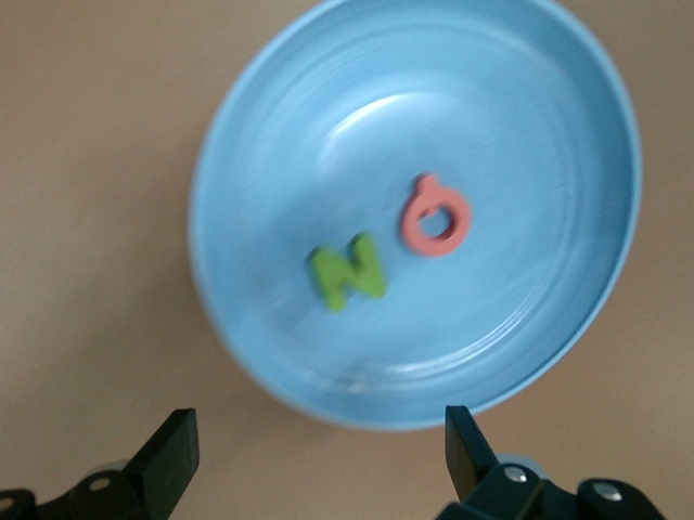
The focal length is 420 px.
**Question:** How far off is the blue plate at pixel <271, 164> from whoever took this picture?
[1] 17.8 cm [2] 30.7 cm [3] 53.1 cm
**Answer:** 1

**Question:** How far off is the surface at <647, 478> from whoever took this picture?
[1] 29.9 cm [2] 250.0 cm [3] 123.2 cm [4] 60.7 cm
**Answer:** 1

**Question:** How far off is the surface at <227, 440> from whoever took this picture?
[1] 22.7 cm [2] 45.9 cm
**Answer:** 1

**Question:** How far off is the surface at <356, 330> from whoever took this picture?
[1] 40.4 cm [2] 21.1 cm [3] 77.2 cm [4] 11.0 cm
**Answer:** 2

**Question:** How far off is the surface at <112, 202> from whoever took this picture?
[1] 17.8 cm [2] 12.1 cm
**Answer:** 1

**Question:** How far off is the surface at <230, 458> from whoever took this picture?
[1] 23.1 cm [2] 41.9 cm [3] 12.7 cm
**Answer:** 1

